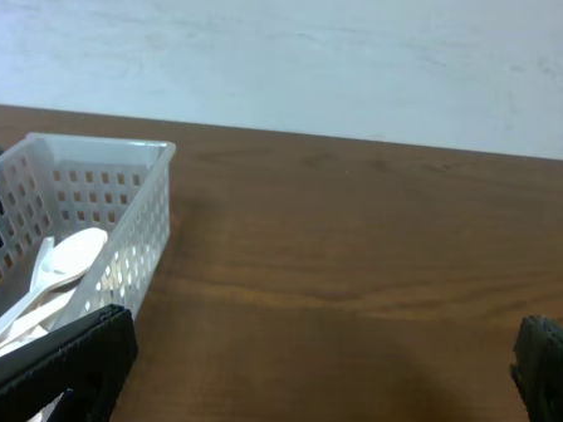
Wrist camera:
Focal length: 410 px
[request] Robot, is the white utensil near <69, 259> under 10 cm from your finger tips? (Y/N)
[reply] N
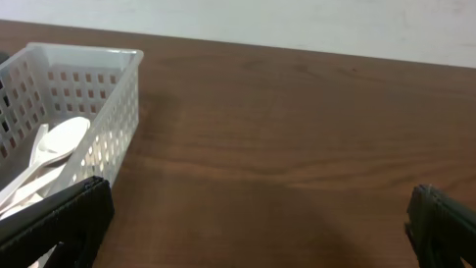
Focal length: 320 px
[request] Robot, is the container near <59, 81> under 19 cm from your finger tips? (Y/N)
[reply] N
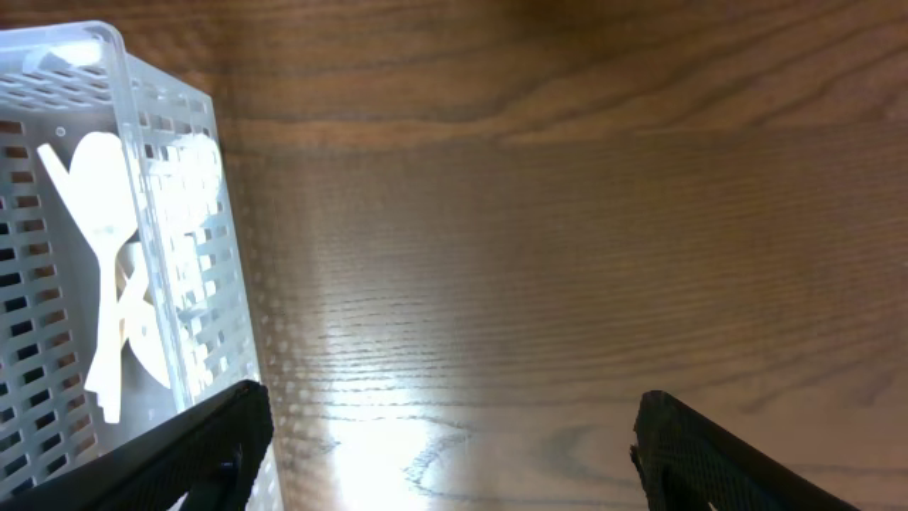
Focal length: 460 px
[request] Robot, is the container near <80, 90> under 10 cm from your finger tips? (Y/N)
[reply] N
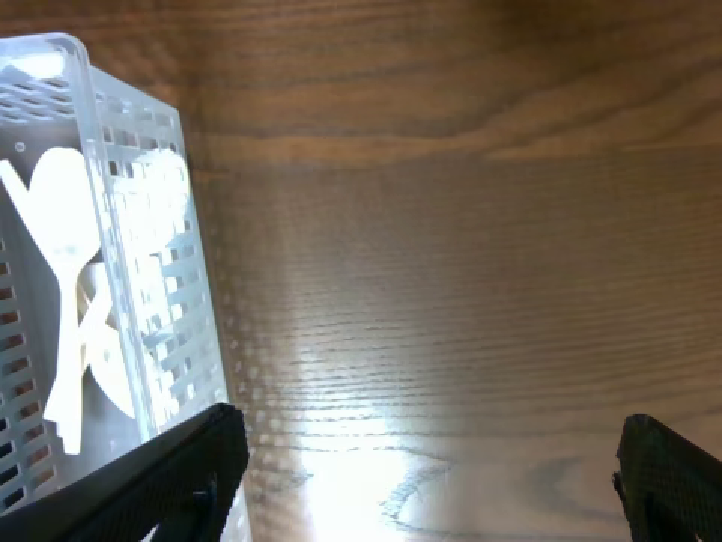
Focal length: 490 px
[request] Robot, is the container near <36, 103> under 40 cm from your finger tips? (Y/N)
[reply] Y
